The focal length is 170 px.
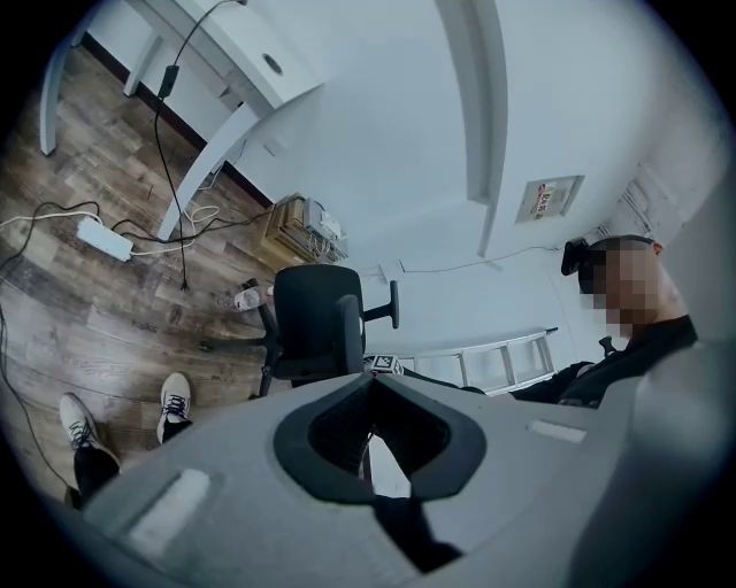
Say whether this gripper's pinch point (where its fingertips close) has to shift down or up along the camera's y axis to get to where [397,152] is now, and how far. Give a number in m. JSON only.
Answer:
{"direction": "up", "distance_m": 0.760}

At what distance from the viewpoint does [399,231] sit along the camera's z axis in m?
1.259

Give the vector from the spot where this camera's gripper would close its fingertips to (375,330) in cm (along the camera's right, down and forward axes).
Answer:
(5.0, 35.5, 154.6)

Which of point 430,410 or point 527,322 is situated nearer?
point 430,410

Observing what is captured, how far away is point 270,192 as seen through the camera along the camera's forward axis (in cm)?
89.5

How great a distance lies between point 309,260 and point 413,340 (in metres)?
1.089

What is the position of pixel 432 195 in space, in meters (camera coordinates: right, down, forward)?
(0.412, -0.602, 1.019)

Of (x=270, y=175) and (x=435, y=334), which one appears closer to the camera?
(x=270, y=175)

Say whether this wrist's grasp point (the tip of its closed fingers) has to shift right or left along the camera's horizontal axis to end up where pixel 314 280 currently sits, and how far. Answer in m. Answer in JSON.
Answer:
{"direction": "left", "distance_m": 0.182}

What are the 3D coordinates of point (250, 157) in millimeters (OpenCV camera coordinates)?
(-628, -688, 680)

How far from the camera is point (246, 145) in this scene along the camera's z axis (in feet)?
2.017

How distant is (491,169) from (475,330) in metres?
1.205

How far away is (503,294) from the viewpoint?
1333 millimetres

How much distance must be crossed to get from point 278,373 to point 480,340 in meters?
1.478

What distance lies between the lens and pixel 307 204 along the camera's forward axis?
0.895 m

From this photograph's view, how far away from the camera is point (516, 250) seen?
135.2 centimetres

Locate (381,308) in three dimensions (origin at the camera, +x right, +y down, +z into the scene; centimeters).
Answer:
(5.8, 10.1, 86.2)

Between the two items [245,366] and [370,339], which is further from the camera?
[370,339]

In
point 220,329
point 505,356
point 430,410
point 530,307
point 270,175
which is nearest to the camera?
point 430,410

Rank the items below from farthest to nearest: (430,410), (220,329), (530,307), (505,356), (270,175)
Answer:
(530,307) → (505,356) → (270,175) → (220,329) → (430,410)

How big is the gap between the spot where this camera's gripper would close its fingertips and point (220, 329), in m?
0.846

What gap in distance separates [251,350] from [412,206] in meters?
1.268

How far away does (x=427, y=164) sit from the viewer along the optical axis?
32.44 inches

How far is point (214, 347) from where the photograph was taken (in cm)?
55.8

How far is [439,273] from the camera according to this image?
1.591 metres

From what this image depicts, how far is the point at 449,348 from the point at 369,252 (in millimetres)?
1055

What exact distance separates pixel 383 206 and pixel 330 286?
0.745m
